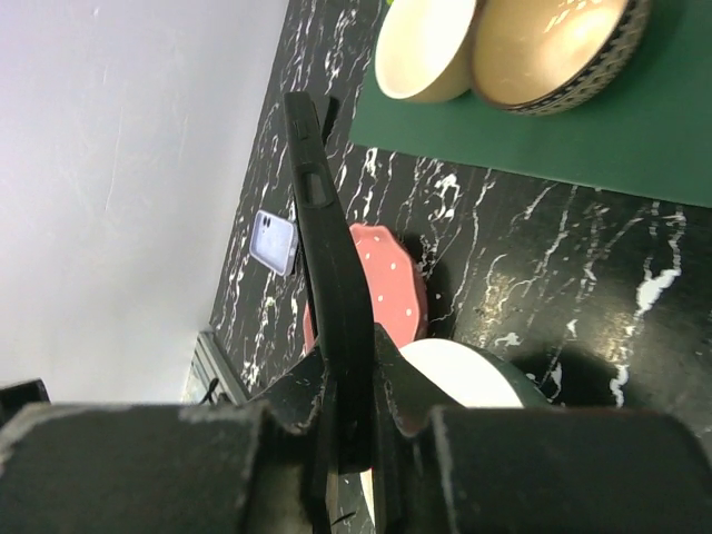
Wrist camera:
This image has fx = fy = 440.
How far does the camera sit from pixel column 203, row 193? 83.2 cm.
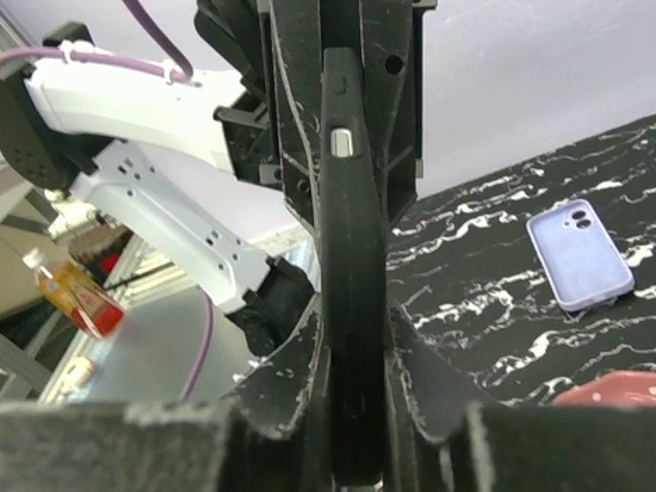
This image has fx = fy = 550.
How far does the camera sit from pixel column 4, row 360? 217.7 cm.
